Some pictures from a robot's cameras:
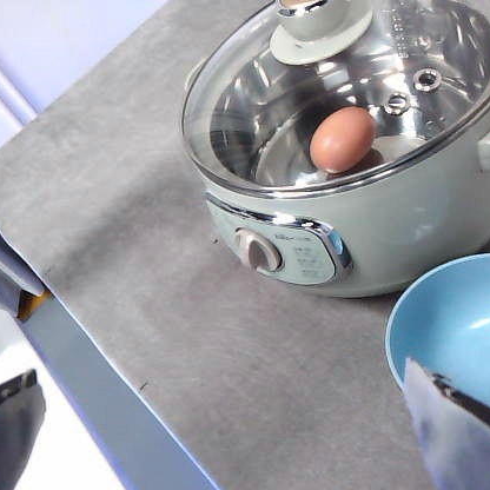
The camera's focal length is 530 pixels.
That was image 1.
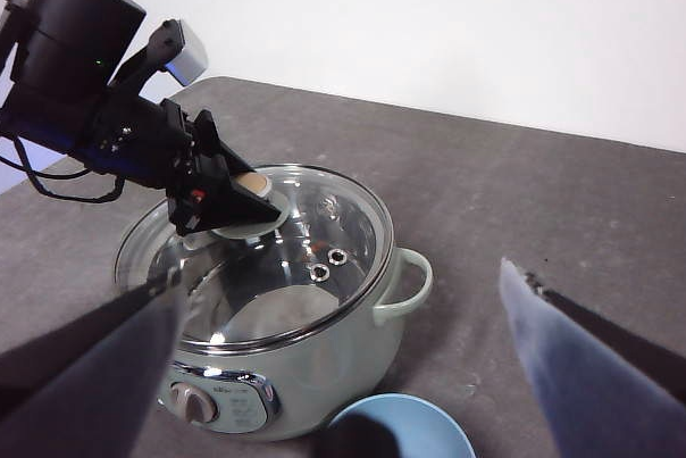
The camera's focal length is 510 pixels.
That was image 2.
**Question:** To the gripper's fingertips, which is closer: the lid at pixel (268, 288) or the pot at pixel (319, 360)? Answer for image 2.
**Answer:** pot

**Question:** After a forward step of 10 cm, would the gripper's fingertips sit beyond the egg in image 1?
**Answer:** no

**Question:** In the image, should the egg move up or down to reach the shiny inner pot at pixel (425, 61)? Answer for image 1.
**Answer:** up

